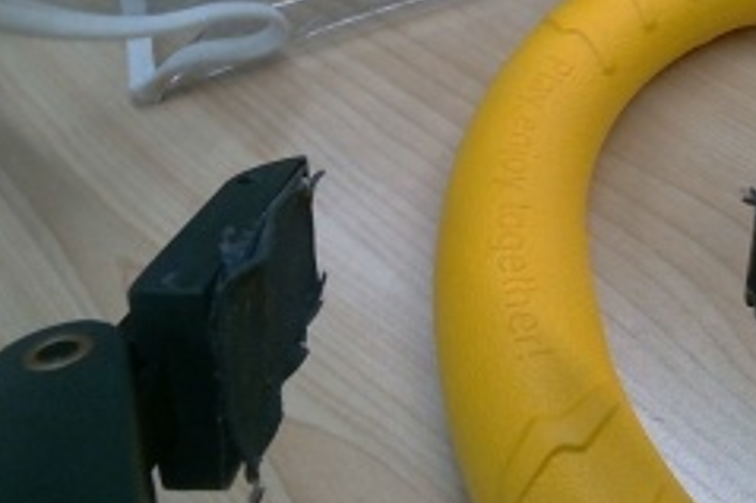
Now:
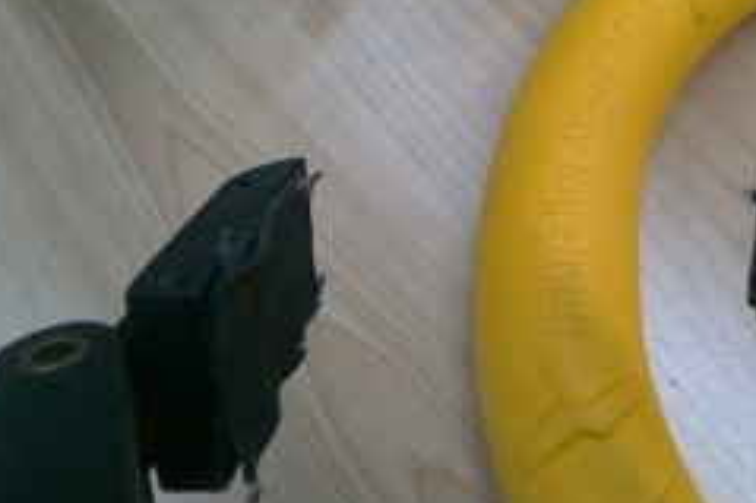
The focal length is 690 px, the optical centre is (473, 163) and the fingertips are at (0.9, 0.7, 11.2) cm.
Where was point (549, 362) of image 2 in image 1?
[516, 384]
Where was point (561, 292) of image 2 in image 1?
[517, 318]
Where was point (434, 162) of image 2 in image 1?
[387, 249]
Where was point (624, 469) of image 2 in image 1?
[609, 480]
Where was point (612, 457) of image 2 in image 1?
[594, 468]
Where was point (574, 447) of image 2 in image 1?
[553, 465]
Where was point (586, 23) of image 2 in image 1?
[507, 87]
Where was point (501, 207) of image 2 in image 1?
[450, 254]
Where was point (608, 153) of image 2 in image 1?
[544, 190]
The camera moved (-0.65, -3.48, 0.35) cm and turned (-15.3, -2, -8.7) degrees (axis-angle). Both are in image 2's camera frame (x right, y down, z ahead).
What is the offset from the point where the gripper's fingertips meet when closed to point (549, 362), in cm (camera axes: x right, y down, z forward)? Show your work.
Same point in image 1: (516, 384)
Lens distortion: small
Without the rotation = (516, 384) rotated by (15.3, 2, 8.7) degrees = (519, 199)
Disparity in y = 199 − 362 = -163 px
Pixels from centre = 199 − 163 = 36 px
Depth = (focal length × move down − pixels from centre × move ahead) ÷ disparity = (690 × (-3.48) − 36 × 0.35) ÷ (-163) = (-2401.2 − 12.6) ÷ (-163) = -2413.8 ÷ (-163) = 14.8 cm
Right of the camera = (x − centre x) × depth ÷ focal length = (549 − 473) × 14.8 ÷ 690 = 1.6 cm
Down from the camera = (y − centre y) × depth ÷ focal length = (362 − 163) × 14.8 ÷ 690 = 4.3 cm
From the fingertips = (right, down, depth) − fingertips = (1.6, 4.3, 14.8) − (0.9, 0.7, 11.2) = (0.7, 3.6, 3.6) cm
If I closed now, would that point be between the fingertips? no
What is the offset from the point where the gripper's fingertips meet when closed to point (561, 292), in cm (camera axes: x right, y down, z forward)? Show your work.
Same point in image 1: (517, 318)
Lens distortion: small
Without the rotation = (517, 318) rotated by (15.3, 2, 8.7) degrees = (530, 139)
Disparity in y = 139 − 292 = -153 px
Pixels from centre = 139 − 163 = -24 px
Depth = (focal length × move down − pixels from centre × move ahead) ÷ disparity = (690 × (-3.48) − (-24) × 0.35) ÷ (-153) = (-2401.2 − (-8.4)) ÷ (-153) = -2392.8 ÷ (-153) = 15.6 cm
Right of the camera = (x − centre x) × depth ÷ focal length = (561 − 473) × 15.6 ÷ 690 = 2.0 cm
Down from the camera = (y − centre y) × depth ÷ focal length = (292 − 163) × 15.6 ÷ 690 = 2.9 cm
From the fingertips = (right, down, depth) − fingertips = (2.0, 2.9, 15.6) − (0.9, 0.7, 11.2) = (1.1, 2.2, 4.4) cm
If I closed now, would that point be between the fingertips? no
